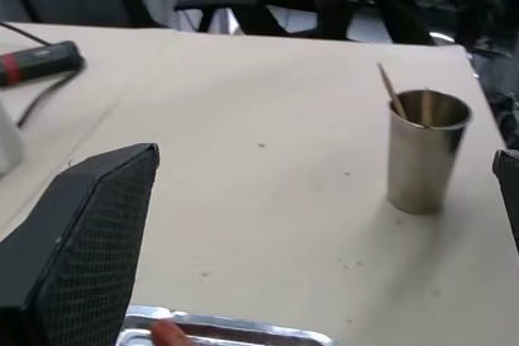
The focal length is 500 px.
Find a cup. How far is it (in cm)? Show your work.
Position in the image: (427, 151)
Endpoints: (428, 213), (430, 91)
Apparent span = sqrt((430 - 428)^2 + (213 - 91)^2) = 122 px
Actual span ≈ 9.6 cm
Distance = focal length * actual span / apparent span = 500 * 9.6 / 122 = 39.3 cm
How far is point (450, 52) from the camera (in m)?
0.69
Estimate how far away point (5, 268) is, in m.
0.06
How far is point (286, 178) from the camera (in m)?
0.43
